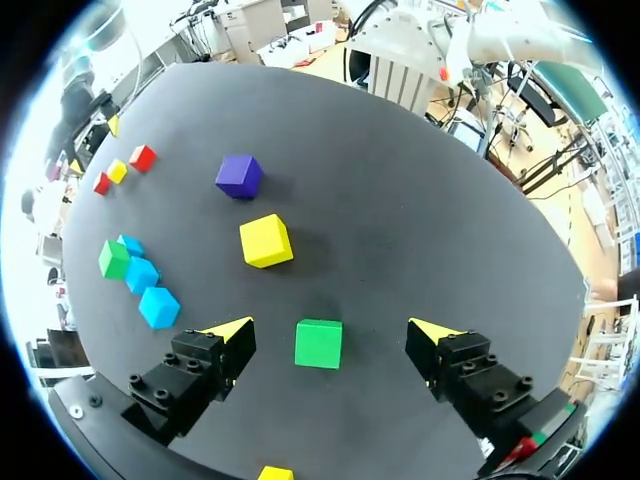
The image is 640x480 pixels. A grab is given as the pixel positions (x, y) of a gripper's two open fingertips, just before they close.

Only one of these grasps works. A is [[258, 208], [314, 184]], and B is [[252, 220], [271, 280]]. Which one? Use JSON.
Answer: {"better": "B", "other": "misses"}

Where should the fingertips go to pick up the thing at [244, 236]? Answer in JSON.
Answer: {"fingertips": [[242, 255], [301, 235]]}

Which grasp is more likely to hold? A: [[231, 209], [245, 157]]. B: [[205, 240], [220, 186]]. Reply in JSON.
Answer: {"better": "A", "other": "slips"}

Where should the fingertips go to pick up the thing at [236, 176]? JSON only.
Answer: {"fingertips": [[235, 213], [252, 153]]}

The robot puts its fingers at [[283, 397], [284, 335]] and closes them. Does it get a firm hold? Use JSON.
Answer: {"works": false, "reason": "slips"}

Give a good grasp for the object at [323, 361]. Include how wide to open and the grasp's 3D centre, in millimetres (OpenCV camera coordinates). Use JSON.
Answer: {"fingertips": [[288, 337], [355, 340]], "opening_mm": 53, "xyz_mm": [-7, 73, 151]}

